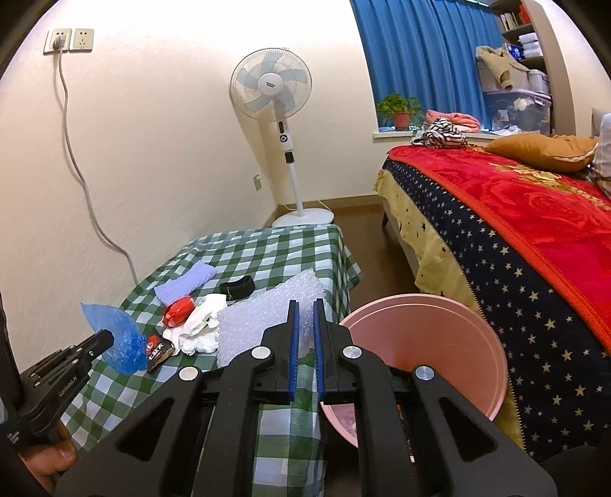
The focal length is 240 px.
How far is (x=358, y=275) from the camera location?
2.087ft

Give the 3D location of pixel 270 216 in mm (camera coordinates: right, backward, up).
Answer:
(-229, -1543, 233)

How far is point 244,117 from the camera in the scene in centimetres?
119.9

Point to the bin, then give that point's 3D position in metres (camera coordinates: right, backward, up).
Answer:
(428, 343), at (0.209, -0.336, -0.157)

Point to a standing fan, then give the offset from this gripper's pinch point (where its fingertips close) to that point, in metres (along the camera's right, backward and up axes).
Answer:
(273, 91), offset (-0.164, -0.865, 0.856)

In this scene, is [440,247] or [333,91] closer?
[440,247]

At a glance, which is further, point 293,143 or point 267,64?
point 293,143

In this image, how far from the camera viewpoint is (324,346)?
0.277ft

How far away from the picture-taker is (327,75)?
1190 mm

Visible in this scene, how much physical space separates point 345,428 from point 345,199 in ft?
5.05

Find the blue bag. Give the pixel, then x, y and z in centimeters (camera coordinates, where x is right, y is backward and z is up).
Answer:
[118, 341], at (-20.1, -17.9, -9.7)

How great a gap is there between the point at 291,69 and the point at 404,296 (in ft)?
3.99

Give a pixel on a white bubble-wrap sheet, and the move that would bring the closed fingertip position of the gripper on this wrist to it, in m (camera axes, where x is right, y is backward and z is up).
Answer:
(263, 318), offset (-0.028, -0.015, -0.006)

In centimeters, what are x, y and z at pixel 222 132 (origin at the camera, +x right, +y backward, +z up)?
(-39.1, -96.3, 56.2)

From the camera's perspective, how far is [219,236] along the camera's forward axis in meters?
0.67

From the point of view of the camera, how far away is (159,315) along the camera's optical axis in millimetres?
390

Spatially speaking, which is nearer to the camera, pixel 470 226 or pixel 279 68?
pixel 470 226

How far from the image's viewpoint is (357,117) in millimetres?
1320

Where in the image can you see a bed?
(515, 229)

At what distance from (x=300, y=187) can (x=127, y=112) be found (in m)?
1.26

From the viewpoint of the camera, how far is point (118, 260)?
435 millimetres

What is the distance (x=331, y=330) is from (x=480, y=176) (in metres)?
0.49
